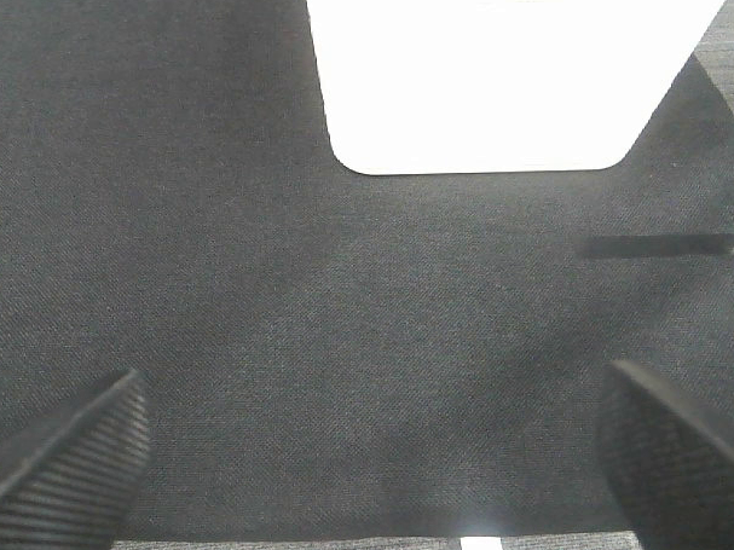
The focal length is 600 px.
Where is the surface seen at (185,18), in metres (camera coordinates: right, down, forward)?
(-0.154, -0.217, 0.510)

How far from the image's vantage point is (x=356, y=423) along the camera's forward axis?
1.092 feet

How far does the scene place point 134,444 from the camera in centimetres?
10.6

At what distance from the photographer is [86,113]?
1.479ft

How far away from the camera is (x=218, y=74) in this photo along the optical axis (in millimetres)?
475

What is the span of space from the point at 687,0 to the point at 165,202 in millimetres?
331

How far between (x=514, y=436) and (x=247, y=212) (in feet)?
0.720

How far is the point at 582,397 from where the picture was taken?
34.4cm

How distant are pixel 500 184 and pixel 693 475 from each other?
352 mm

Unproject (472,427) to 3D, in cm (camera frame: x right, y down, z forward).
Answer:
(5.7, 8.3, 33.3)

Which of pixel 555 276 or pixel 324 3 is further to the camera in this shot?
pixel 555 276

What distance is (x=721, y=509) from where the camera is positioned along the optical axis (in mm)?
81

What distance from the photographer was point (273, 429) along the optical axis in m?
0.330

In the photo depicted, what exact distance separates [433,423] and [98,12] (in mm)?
438

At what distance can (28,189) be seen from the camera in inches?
16.24

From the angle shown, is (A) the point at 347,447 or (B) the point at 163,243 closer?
(A) the point at 347,447

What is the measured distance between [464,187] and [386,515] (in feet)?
0.725

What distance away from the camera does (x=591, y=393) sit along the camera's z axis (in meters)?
0.345

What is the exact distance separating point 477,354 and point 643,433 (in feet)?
0.851

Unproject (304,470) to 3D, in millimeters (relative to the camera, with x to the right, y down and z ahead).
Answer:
(-33, 101, 319)
